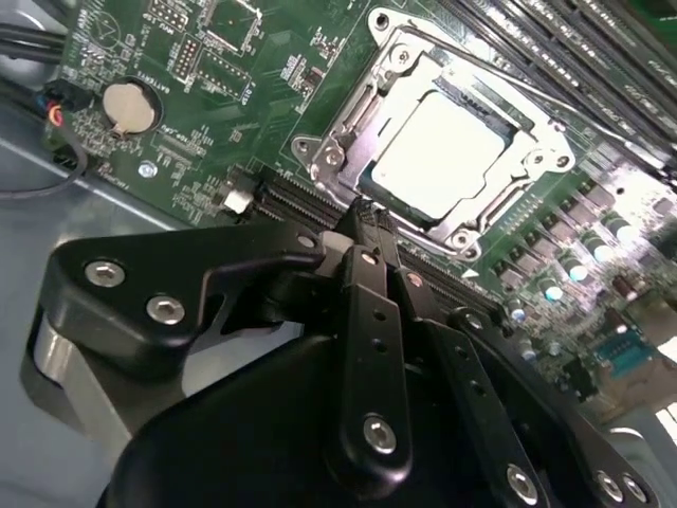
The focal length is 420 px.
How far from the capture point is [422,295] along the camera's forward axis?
0.118m

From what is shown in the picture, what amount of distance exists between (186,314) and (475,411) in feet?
0.176

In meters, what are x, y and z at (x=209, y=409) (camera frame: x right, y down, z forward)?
(-0.019, 0.023, 0.062)

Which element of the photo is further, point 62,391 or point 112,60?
point 112,60

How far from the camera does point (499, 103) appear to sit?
0.162 m

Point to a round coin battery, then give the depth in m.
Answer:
(129, 106), 0.163 m

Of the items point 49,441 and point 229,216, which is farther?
point 49,441

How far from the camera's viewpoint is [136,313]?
0.218 feet

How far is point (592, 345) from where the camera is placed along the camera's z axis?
0.231 meters

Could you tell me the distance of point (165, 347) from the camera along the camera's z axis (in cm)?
6.6

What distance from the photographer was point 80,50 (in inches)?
6.24

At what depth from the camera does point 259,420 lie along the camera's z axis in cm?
6.4

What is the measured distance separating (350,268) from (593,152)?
0.420 feet

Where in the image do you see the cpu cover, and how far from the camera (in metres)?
(349, 139), 0.167 metres

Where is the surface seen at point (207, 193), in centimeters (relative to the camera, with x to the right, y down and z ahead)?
(-5.8, -2.7, 19.0)

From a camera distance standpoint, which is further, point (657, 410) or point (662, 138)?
point (657, 410)

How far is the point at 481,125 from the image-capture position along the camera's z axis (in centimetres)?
16.0

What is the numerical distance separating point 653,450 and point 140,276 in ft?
0.787

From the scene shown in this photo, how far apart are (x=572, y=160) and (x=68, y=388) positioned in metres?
0.186
